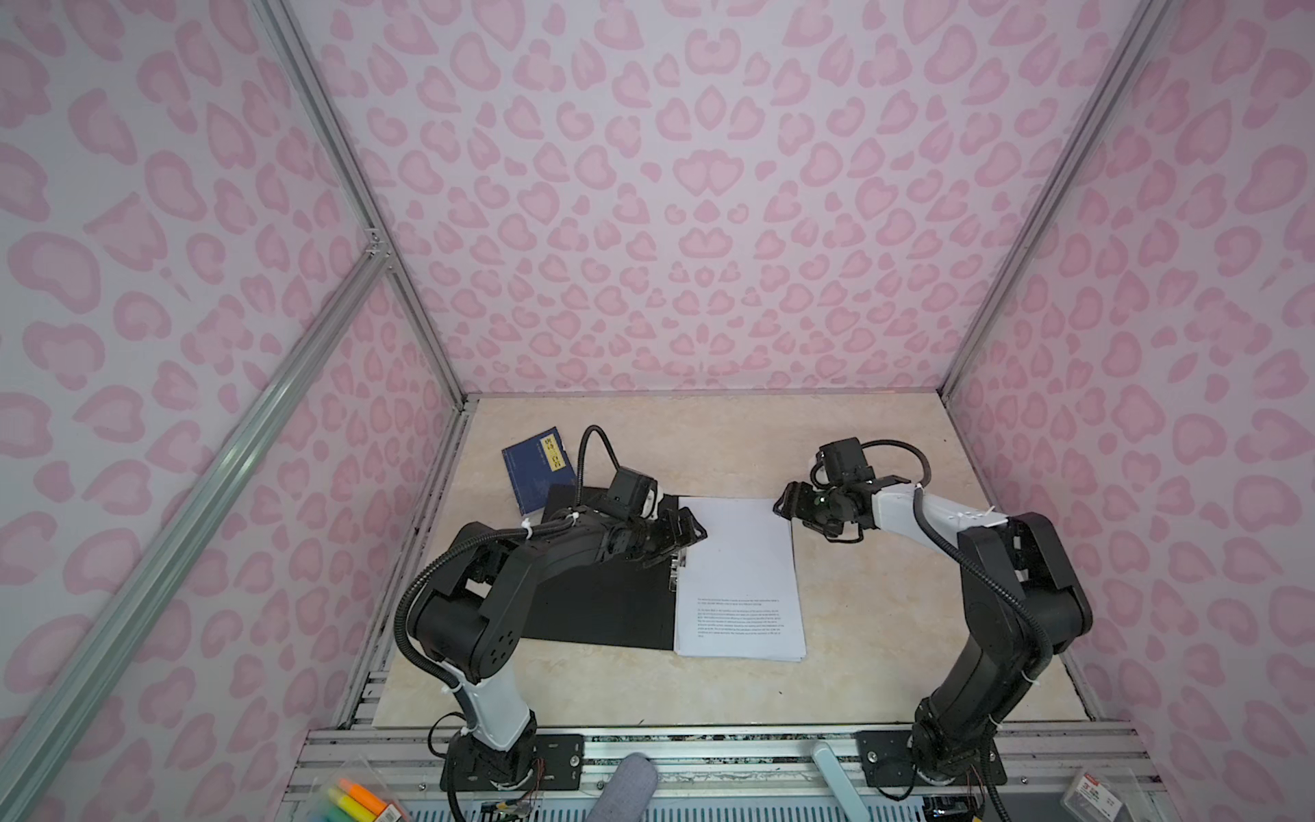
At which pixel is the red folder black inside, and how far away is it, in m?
(638, 607), 0.892 m
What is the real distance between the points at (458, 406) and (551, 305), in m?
0.381
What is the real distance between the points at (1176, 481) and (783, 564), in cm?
57.5
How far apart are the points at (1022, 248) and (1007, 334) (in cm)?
17.2
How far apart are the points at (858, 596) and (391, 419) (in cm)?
95.1
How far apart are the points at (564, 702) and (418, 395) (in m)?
0.712
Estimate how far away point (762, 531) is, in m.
1.006
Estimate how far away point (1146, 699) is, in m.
0.753
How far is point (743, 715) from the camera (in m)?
0.794
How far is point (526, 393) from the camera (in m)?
1.267
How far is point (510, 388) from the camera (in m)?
1.257
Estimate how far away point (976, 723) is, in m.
0.609
